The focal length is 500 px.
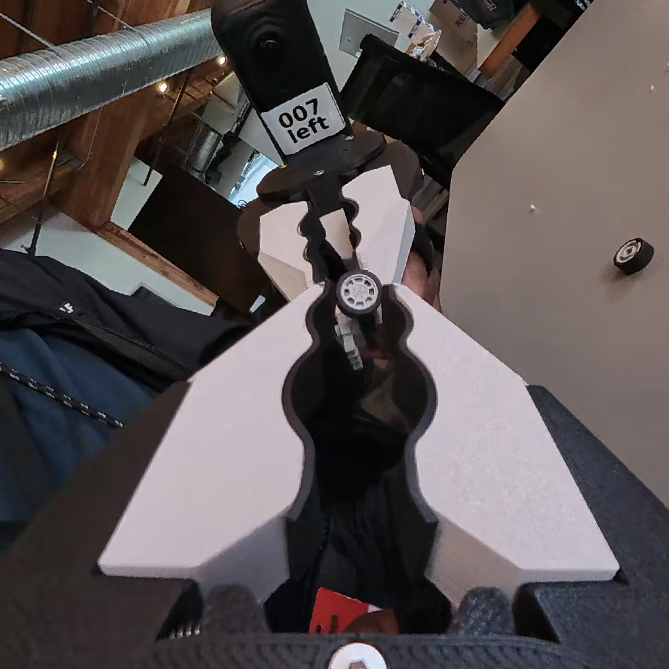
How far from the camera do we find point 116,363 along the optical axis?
401mm

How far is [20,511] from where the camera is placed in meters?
0.276

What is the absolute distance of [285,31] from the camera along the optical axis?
23.4 cm

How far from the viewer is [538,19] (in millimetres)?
929

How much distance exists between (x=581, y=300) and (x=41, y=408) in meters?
0.317

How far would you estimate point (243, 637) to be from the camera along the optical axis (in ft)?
0.178

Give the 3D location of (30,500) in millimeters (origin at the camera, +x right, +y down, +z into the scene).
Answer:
(-164, 91, 281)

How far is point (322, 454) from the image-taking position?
0.349m

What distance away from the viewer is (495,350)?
267 mm

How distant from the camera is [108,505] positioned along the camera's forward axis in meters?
0.073

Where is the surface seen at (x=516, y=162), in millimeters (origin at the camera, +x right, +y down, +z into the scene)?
(158, -146, 418)

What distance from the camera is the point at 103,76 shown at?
3.602 m

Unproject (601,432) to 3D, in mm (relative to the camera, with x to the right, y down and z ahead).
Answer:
(94, 35, 171)
